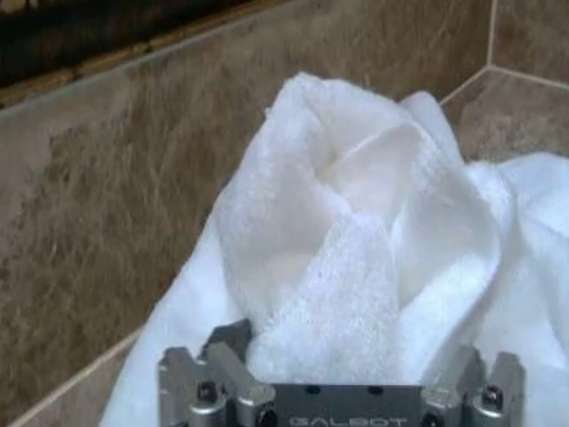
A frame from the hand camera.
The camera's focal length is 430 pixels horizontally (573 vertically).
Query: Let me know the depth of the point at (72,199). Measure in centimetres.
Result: approximately 22.8 cm
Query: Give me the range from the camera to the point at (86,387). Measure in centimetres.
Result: approximately 25.3 cm
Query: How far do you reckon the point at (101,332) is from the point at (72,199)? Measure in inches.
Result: approximately 2.5 in
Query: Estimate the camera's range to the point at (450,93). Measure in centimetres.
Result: approximately 45.1 cm
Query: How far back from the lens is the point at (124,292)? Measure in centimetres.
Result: approximately 26.0 cm
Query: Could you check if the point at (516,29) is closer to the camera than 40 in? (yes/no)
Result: yes
